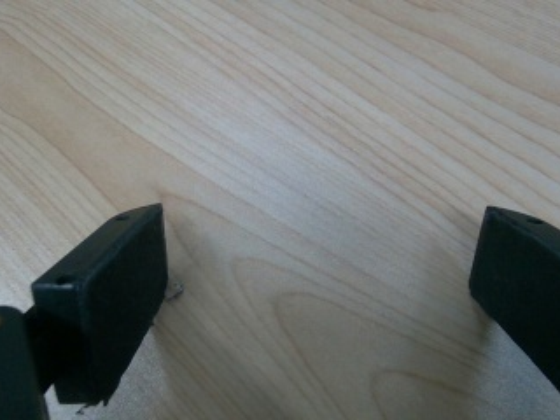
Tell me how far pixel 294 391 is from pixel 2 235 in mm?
92

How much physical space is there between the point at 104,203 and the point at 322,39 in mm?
99

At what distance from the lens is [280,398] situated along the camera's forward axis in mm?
88

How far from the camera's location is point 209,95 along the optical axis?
0.434 ft

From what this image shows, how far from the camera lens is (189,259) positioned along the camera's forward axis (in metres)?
0.104

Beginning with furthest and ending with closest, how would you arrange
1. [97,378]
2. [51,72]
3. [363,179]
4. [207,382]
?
[51,72], [363,179], [207,382], [97,378]

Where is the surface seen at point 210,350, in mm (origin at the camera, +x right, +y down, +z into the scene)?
(-17, 35, 93)

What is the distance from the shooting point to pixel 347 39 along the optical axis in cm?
14.5

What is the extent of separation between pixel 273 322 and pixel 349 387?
0.023m

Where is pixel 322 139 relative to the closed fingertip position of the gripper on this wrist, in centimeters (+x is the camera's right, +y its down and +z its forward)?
(0.5, -2.9, 1.1)

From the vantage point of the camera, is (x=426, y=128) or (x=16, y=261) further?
(x=426, y=128)

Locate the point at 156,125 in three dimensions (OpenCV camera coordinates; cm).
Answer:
(-4.1, -2.8, 12.6)

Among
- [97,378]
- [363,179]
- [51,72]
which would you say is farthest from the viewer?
[51,72]

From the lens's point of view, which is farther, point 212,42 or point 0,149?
point 212,42

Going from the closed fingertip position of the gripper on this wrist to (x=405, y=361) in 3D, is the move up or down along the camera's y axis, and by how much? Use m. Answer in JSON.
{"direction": "down", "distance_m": 0.030}

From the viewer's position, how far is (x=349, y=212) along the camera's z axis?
0.111 m

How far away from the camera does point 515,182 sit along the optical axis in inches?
4.52

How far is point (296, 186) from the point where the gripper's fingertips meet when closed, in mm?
14

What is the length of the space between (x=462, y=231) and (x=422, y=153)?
1.11 inches

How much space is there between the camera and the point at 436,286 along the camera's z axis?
0.329ft

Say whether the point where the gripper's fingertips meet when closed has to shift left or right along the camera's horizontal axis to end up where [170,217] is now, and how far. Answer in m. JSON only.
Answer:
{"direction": "left", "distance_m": 0.041}

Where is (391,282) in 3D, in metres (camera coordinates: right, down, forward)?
(0.029, 0.019, 0.101)

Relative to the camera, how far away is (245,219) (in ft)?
0.360

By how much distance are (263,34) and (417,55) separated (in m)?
0.059

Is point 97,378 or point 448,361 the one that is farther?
point 448,361

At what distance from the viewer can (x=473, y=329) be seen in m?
0.095

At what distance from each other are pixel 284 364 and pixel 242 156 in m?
0.063
